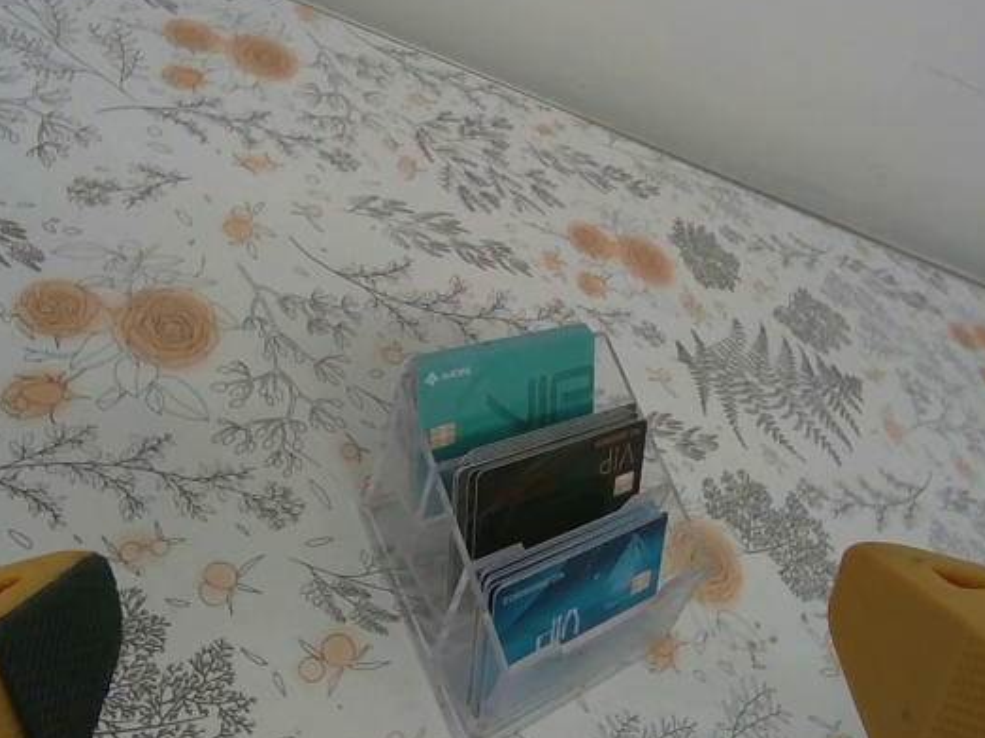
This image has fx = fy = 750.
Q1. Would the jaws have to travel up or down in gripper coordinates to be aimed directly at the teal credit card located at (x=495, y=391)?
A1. Down.

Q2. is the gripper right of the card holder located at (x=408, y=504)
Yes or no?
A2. Yes.

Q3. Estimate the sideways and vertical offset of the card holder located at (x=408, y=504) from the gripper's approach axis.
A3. Left by 0.020 metres / down by 0.101 metres.

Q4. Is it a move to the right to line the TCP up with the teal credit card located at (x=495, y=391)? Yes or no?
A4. Yes.

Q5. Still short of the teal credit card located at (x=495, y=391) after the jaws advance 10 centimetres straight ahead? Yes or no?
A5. Yes.

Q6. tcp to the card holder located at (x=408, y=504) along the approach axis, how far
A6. Approximately 0.135 metres.

